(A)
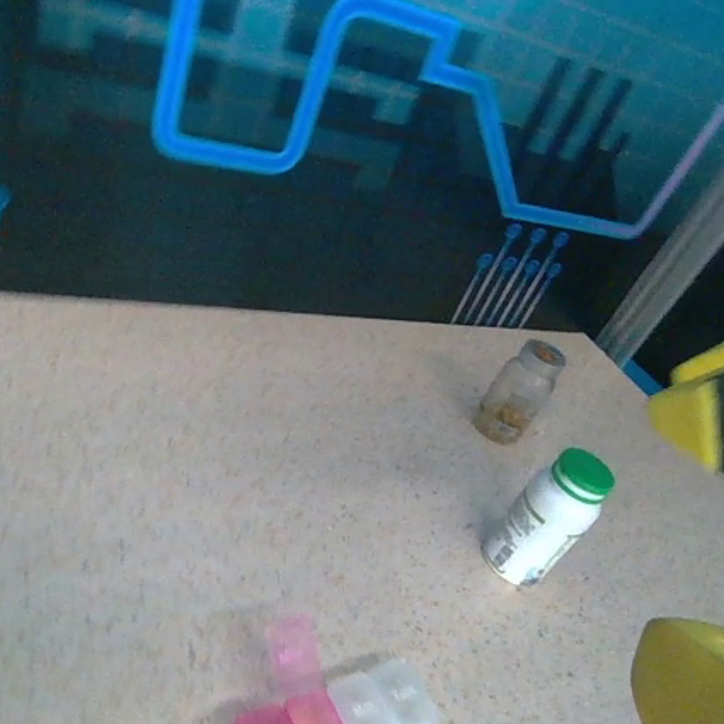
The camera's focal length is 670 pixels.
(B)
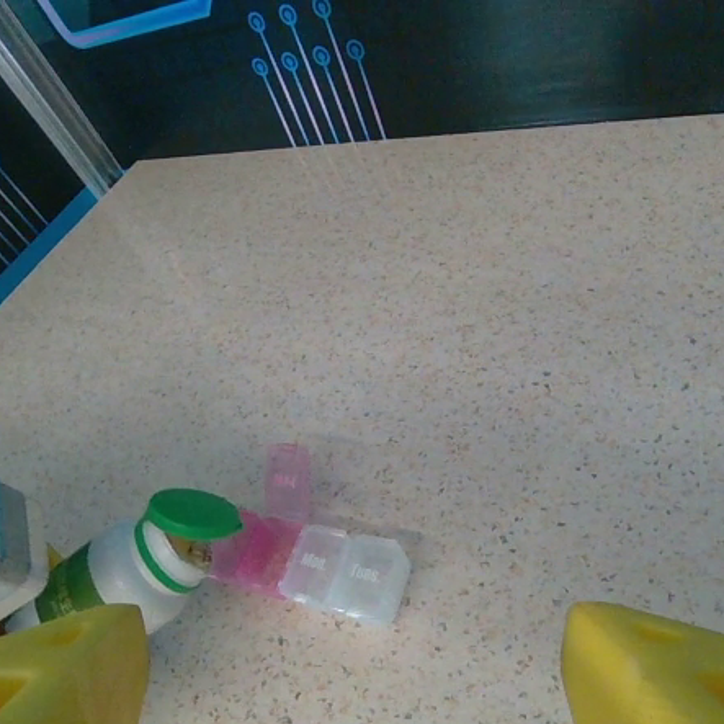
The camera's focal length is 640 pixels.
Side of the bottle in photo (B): left.
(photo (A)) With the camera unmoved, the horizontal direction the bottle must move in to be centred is left.
